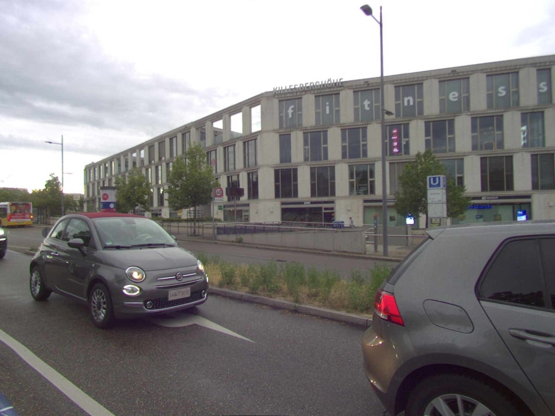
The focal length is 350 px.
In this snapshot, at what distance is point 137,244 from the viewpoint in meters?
4.82

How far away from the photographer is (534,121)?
37.7 metres

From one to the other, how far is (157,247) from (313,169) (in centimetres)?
3591

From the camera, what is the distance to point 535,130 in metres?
37.6

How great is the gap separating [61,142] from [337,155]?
3126cm

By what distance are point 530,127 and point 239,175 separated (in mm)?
32018

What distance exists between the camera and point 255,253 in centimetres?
1600

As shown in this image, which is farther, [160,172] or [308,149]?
[160,172]

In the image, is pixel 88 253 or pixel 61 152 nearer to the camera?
pixel 88 253

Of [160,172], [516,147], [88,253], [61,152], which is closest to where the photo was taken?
[88,253]

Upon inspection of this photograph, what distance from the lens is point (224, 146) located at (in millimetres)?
46277

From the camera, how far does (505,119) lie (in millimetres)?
35234

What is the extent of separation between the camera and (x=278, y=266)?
11555mm

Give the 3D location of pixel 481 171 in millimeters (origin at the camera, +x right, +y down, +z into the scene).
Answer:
(20013, -3517, 35682)

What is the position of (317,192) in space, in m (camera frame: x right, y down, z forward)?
(4.43, -1.68, 39.55)

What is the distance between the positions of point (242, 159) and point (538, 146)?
31.6 meters

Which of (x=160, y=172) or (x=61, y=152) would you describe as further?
(x=160, y=172)

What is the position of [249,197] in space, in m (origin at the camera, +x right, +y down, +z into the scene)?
(-3.55, -1.25, 43.14)

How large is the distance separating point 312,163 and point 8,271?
33.1m

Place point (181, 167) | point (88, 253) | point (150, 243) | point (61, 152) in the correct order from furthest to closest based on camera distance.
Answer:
point (61, 152) > point (181, 167) > point (150, 243) > point (88, 253)

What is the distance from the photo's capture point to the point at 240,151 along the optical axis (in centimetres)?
4379

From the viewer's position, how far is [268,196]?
40.5 m

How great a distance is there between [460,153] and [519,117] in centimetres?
593
